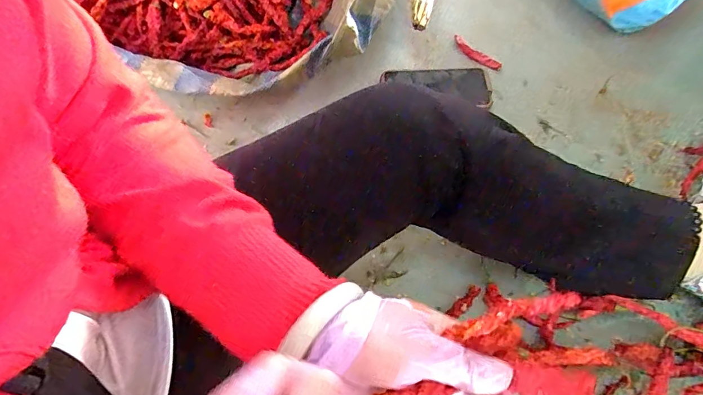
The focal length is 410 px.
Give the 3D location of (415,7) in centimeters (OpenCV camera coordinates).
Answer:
(10.5, -31.4, 67.5)

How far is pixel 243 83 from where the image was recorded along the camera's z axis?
1.891 feet

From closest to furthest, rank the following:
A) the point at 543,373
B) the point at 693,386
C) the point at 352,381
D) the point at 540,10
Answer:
the point at 352,381 → the point at 543,373 → the point at 693,386 → the point at 540,10

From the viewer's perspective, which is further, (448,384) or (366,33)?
(366,33)

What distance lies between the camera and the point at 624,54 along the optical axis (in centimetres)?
63.1

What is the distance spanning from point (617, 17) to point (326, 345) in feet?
2.24

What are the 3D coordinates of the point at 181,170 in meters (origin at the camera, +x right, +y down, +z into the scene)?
(-0.112, -0.018, 0.269)

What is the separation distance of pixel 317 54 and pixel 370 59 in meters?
0.23

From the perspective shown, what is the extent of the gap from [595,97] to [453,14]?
13.36 inches

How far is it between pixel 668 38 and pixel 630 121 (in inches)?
7.04

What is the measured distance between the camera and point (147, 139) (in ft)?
0.90

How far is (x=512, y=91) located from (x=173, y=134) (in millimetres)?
506

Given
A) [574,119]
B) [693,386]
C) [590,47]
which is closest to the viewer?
[693,386]

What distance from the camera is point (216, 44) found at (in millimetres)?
619

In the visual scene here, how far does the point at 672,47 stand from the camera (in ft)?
2.06

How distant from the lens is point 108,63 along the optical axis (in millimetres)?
269

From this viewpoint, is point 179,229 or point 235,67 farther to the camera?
point 235,67

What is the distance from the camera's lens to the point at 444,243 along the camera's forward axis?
19.36 inches

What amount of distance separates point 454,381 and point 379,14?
21.24 inches

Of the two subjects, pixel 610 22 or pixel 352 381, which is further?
pixel 610 22

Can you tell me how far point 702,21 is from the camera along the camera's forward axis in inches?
24.94

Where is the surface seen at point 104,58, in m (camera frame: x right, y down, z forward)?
(-0.160, -0.091, 0.266)

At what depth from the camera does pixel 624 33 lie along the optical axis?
65.5 centimetres
